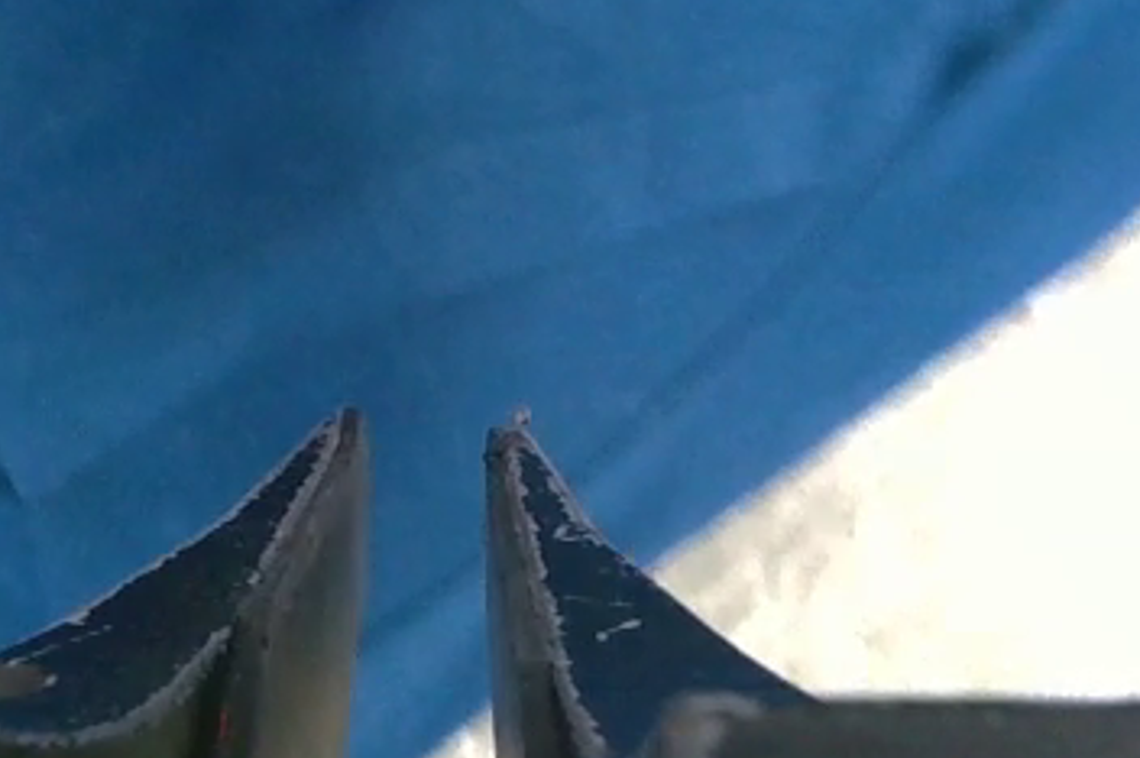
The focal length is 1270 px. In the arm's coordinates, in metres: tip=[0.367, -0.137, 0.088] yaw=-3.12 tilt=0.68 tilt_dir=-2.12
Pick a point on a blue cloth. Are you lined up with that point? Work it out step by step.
Blue cloth: at (95, 1)
Going straight down, the gripper lands at: (295, 306)
Gap right in the image ≈ -0.027 m
Gap up in the image ≈ 0.048 m
Image right, in the arm's axes = (cos(yaw), sin(yaw)) = (cos(-3.12), sin(-3.12)) = (-1.000, -0.022)
Image up, in the arm's axes = (-sin(yaw), cos(yaw)) = (0.022, -1.000)
Move = gap right * image right + gap up * image up = -0.027 * (-1.000, -0.022) + 0.048 * (0.022, -1.000) = (0.028, -0.047) m
Goal = tip + move = (0.367, -0.137) + (0.028, -0.047) = (0.395, -0.184) m
Distance to move = sqrt(0.028^2 + (-0.047)^2) = 0.055 m
Lined up (within 0.02 m)? 0.055 >= 0.02, so no
